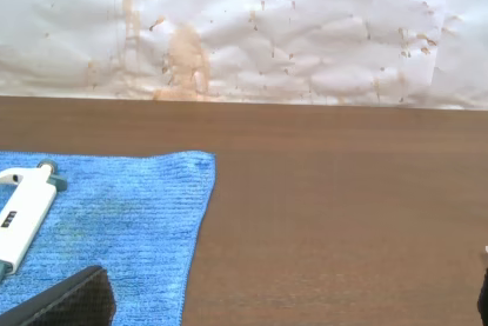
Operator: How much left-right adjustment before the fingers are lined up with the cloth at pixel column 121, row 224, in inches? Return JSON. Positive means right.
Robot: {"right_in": -6.7}
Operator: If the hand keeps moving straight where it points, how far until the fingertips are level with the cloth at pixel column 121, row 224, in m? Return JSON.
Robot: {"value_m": 0.207}
